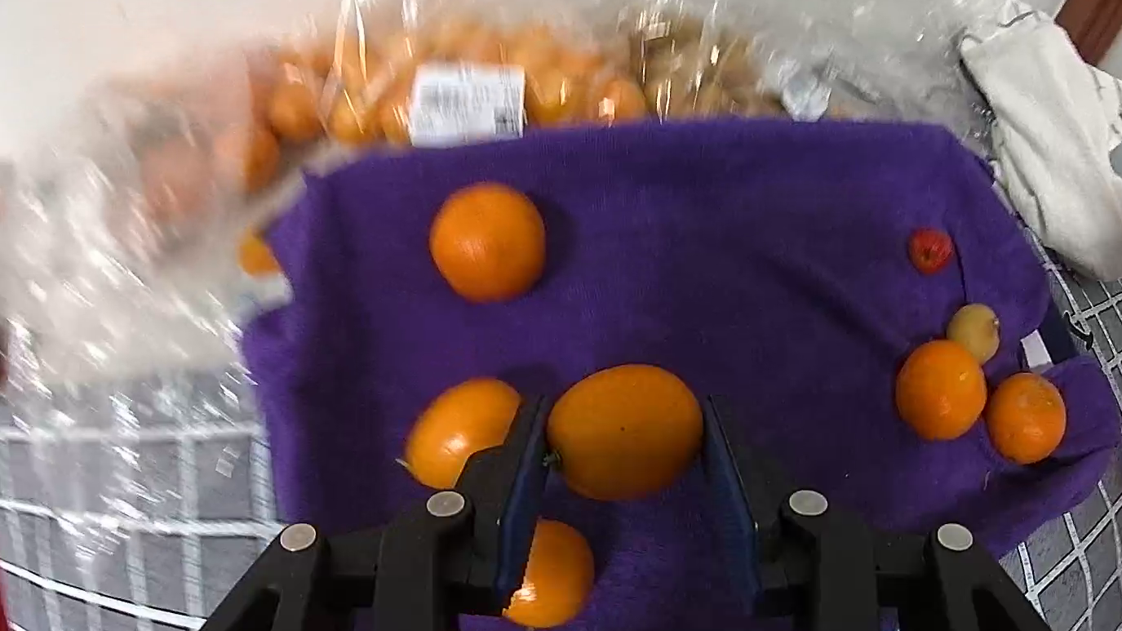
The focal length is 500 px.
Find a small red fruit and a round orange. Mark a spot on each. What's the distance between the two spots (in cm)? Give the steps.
Small red fruit: at (931, 251), depth ≈ 21.0 cm
Round orange: at (485, 240), depth ≈ 16.4 cm
Difference in the image plane ≈ 19.7 cm
Depth difference = 21.0 − 16.4 = 4.6 cm
Total distance = √(difference in the image plane² + depth difference²) = √(19.7² + 4.6²) = 20.2 cm
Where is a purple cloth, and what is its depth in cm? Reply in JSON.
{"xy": [757, 204], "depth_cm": 22.6}
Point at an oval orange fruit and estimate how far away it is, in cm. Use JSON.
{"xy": [627, 429], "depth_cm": 10.8}
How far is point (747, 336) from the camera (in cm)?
19.1
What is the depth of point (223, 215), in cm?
16.1
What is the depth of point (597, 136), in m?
0.199
